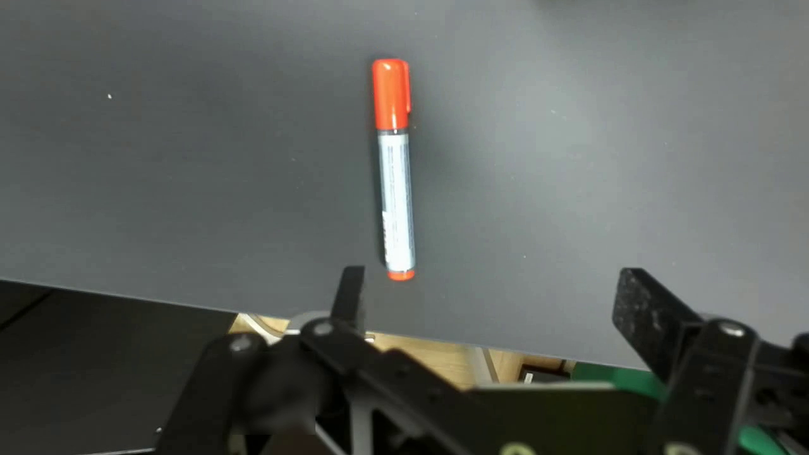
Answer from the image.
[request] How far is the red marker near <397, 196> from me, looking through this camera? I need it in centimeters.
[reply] 27.1 cm
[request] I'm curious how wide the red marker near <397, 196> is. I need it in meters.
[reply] 0.019 m
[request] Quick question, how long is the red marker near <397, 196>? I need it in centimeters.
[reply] 13.1 cm
